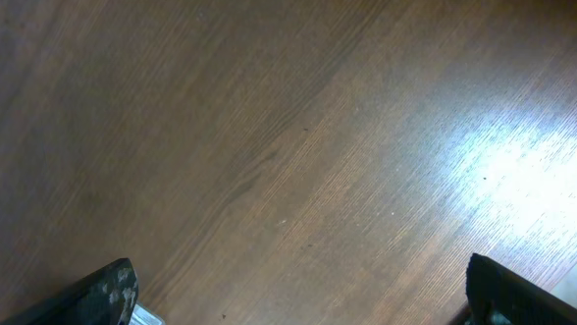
[request] Find the depth of the point at column 299, row 267. A rough figure will do.
[reply] approximately 412 mm
[request] Find the depth of the point at column 331, row 230. A rough figure will do.
[reply] approximately 404 mm
[request] Find the depth of the point at column 353, row 80. A rough figure will do.
[reply] approximately 382 mm
